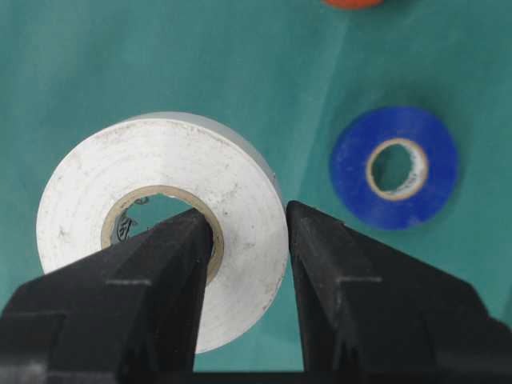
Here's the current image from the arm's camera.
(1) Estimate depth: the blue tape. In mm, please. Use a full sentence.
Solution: The distance from the camera to the blue tape comes out to 298 mm.
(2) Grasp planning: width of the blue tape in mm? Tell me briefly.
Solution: The width of the blue tape is 73 mm.
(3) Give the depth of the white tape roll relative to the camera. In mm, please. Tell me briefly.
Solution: The depth of the white tape roll is 142 mm.
